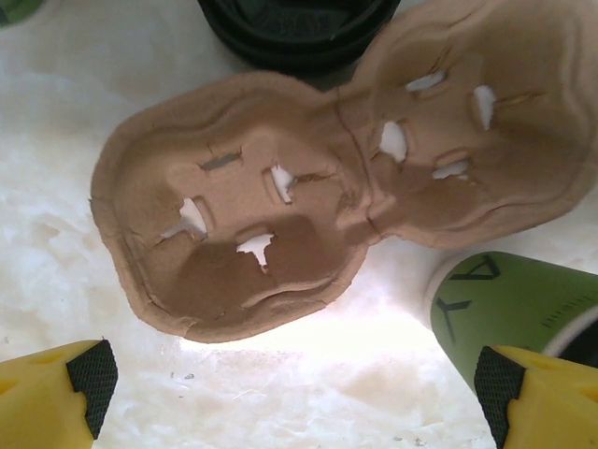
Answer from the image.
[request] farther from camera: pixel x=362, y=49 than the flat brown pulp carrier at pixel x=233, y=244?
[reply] no
